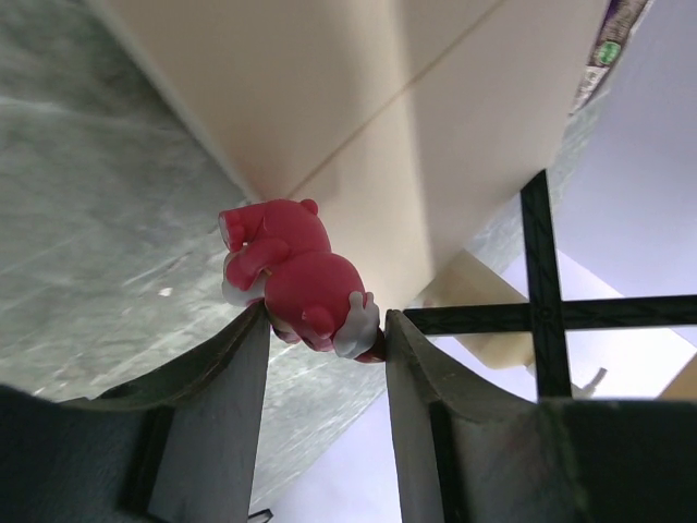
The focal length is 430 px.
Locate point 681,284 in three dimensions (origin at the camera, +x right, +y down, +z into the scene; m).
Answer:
(0.486, 0.030, 0.613)

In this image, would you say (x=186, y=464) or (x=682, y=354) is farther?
(x=682, y=354)

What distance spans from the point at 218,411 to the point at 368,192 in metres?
0.149

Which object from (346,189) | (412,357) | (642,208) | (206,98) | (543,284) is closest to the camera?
(412,357)

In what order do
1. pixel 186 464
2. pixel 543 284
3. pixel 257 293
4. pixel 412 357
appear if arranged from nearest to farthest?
pixel 186 464 → pixel 412 357 → pixel 257 293 → pixel 543 284

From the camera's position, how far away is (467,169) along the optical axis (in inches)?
11.03

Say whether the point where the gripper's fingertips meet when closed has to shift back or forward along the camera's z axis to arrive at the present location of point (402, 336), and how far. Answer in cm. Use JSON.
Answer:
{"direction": "back", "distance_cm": 3.7}

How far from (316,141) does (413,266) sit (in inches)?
7.21

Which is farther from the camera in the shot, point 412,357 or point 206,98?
point 206,98

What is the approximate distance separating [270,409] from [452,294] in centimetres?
20.4

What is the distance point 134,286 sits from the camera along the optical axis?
0.183m

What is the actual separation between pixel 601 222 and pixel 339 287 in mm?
665

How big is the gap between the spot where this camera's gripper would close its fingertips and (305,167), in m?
0.060

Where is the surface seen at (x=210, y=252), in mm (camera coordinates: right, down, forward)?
(-65, -6, 203)

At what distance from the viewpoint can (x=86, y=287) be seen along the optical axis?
16.7cm

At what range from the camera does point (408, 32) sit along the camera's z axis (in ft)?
0.520

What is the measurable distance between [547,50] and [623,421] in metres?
0.273

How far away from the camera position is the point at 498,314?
1.237 ft

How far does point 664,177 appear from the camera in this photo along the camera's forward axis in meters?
0.519

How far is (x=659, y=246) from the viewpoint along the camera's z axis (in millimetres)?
597

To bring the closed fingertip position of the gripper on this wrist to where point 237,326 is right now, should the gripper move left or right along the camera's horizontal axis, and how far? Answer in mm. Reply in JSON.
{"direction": "left", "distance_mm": 24}

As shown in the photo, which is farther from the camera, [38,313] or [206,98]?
[38,313]

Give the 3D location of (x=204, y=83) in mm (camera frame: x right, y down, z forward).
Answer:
(-39, -50, 116)

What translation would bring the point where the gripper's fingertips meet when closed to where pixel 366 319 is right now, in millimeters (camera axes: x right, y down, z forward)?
(12, 0, -16)

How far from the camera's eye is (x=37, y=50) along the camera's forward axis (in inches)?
4.28

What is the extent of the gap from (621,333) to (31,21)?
0.839 metres

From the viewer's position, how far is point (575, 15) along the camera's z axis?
0.801 ft
